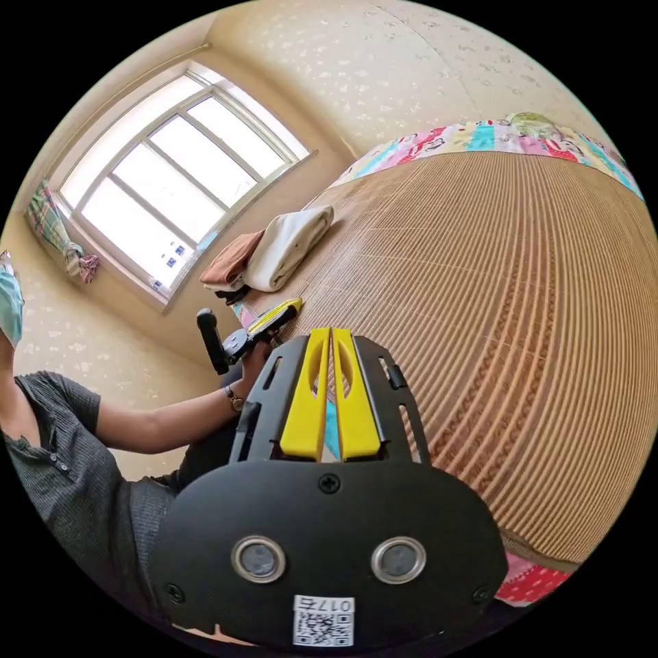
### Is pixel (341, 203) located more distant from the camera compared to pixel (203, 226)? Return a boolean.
false

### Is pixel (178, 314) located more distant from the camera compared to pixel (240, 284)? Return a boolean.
true

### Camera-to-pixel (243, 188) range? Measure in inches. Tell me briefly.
Maybe 48.7 in.

